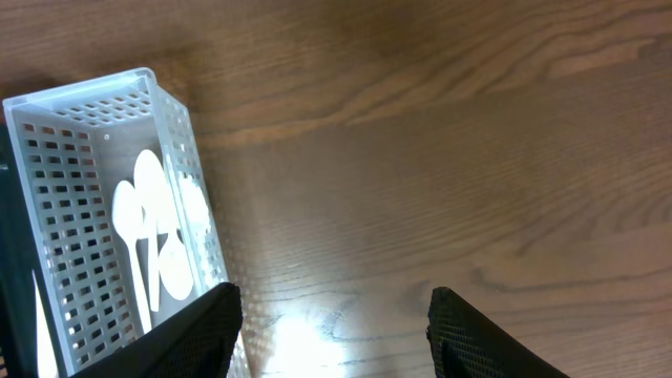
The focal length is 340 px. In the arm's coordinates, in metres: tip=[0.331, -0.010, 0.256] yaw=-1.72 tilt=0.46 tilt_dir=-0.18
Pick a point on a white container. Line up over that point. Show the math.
White container: at (82, 125)
Where the gripper would land: (330, 227)
Error right in the image ≈ -0.248 m
Error up in the image ≈ 0.100 m
Image right, in the arm's axes = (cos(yaw), sin(yaw)) = (cos(-1.72), sin(-1.72)) = (-0.149, -0.989)
Image up, in the arm's axes = (-sin(yaw), cos(yaw)) = (0.989, -0.149)
Move = error right × image right + error up × image up = -0.248 × (-0.149, -0.989) + 0.100 × (0.989, -0.149) = (0.136, 0.230) m
New position = tip + move = (0.331, -0.010) + (0.136, 0.230) = (0.467, 0.220) m
Length of the move = √(0.136² + 0.230²) = 0.267 m
Lined up before moving (within 0.02 m)? 0.267 ≥ 0.02, so no
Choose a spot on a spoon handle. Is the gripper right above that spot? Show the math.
Spoon handle: at (139, 285)
Where the gripper would land: (330, 227)
Error right in the image ≈ -0.200 m
Error up in the image ≈ -0.062 m
Image right, in the arm's axes = (cos(yaw), sin(yaw)) = (cos(-1.72), sin(-1.72)) = (-0.149, -0.989)
Image up, in the arm's axes = (-sin(yaw), cos(yaw)) = (0.989, -0.149)
Move = error right × image right + error up × image up = -0.200 × (-0.149, -0.989) + (-0.062) × (0.989, -0.149) = (-0.032, 0.207) m
New position = tip + move = (0.331, -0.010) + (-0.032, 0.207) = (0.299, 0.197) m
Length of the move = √((-0.032)² + 0.207²) = 0.209 m
Lined up (within 0.02 m)? 0.209 ≥ 0.02, so no
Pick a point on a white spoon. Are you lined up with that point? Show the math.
White spoon: at (148, 172)
Where the gripper would land: (330, 227)
Error right in the image ≈ -0.186 m
Error up in the image ≈ 0.055 m
Image right, in the arm's axes = (cos(yaw), sin(yaw)) = (cos(-1.72), sin(-1.72)) = (-0.149, -0.989)
Image up, in the arm's axes = (-sin(yaw), cos(yaw)) = (0.989, -0.149)
Move = error right × image right + error up × image up = -0.186 × (-0.149, -0.989) + 0.055 × (0.989, -0.149) = (0.082, 0.176) m
New position = tip + move = (0.331, -0.010) + (0.082, 0.176) = (0.413, 0.166) m
Length of the move = √(0.082² + 0.176²) = 0.194 m
Lined up (within 0.02 m)? 0.194 ≥ 0.02, so no
